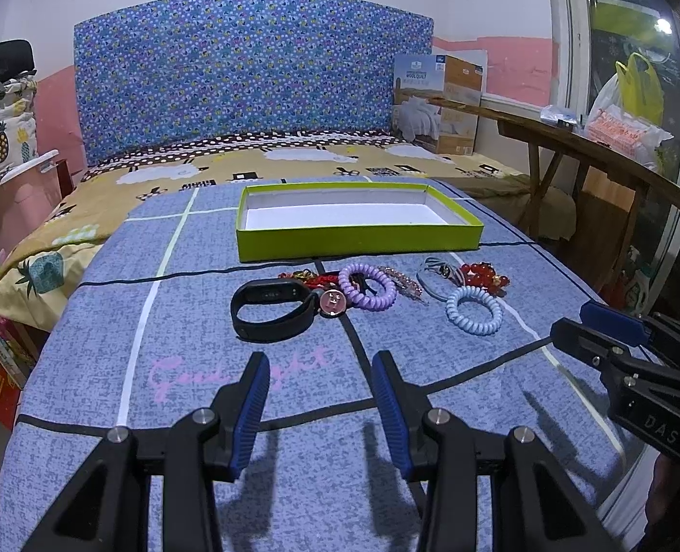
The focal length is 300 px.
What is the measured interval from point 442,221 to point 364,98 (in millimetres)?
1355

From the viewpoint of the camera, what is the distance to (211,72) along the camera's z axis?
106.4 centimetres

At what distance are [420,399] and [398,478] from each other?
71mm

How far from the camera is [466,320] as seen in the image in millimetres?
219

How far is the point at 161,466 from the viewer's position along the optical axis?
5.7 cm

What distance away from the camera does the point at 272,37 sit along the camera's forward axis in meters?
1.072

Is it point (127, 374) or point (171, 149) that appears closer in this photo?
point (127, 374)

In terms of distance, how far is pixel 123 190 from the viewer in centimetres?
69.0

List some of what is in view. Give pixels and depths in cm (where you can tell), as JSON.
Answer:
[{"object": "purple coil bracelet", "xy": [367, 286]}, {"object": "green tray", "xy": [357, 240], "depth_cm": 29.4}, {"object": "black wristband", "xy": [270, 308], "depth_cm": 22.7}]

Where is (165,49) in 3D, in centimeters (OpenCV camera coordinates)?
(-77.8, -106.6, 89.7)

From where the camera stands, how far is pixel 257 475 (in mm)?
117

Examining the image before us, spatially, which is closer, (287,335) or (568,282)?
(287,335)

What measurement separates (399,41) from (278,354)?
5.912 ft

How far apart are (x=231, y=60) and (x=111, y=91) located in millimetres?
605

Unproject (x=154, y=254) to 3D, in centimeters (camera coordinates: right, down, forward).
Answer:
(-20.3, -2.4, 28.2)

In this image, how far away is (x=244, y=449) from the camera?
69 millimetres

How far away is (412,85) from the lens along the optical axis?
50.26 inches

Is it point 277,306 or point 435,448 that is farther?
point 277,306
